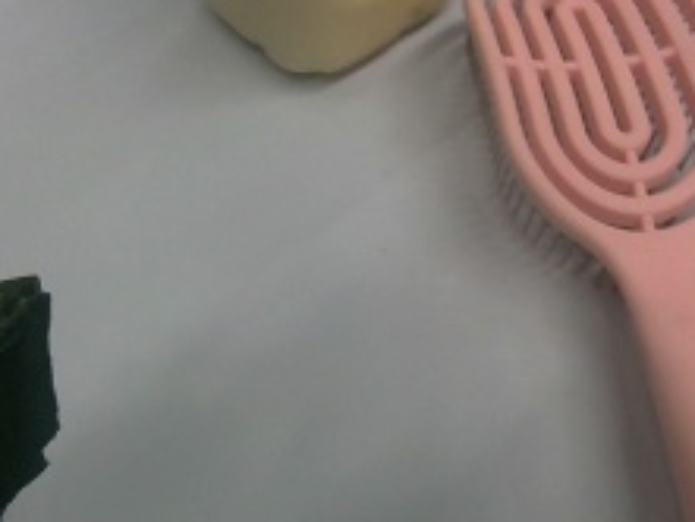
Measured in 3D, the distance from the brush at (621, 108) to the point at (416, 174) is 65 millimeters.
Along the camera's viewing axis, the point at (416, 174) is 228 millimeters out.
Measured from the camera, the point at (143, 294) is 211 millimeters away.
